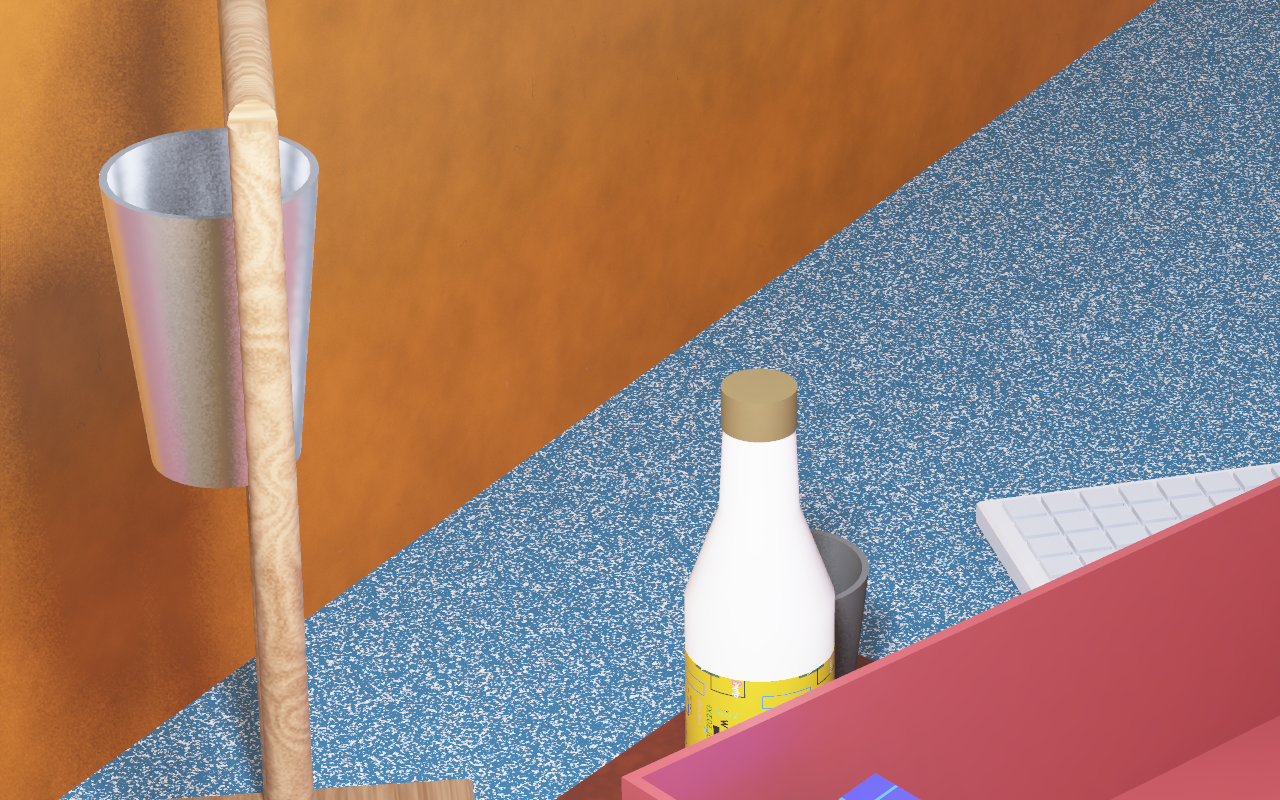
the cup near x=197, y=294–the bottle near x=756, y=570 distance ... 0.29 m
camera-nearest of the cup near x=197, y=294 and pixel x=657, y=523 ... the cup near x=197, y=294
camera proximity pixel x=1023, y=477 vs pixel x=1072, y=593 ... pixel x=1072, y=593
estimated 3D distance, pixel x=239, y=430 to pixel x=1015, y=607 ... 0.37 m
sensor-to-bottle near x=756, y=570 distance ... 1.84 m
pixel x=1081, y=351-pixel x=1015, y=607 closer to camera ... pixel x=1015, y=607
pixel x=239, y=430 depth (from camera) ... 1.69 m
measured depth of pixel x=888, y=773 ... 1.87 m
